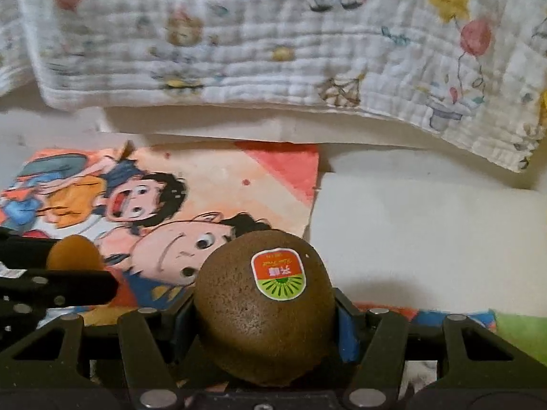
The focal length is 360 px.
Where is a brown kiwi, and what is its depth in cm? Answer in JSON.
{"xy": [264, 310], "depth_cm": 10.5}
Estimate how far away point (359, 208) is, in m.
0.271
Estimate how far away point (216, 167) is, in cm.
32.6
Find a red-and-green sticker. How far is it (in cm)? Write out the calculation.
Pixel: (277, 275)
Endpoints: (254, 280), (304, 269)
Span in the image = sqrt((304 - 254)^2 + (280 - 269)^2) = 51 px
True span ≈ 1.6 cm
Depth = focal length * true span / span in the image = 360 * 1.6 / 51 = 11.3 cm
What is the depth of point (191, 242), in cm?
26.0
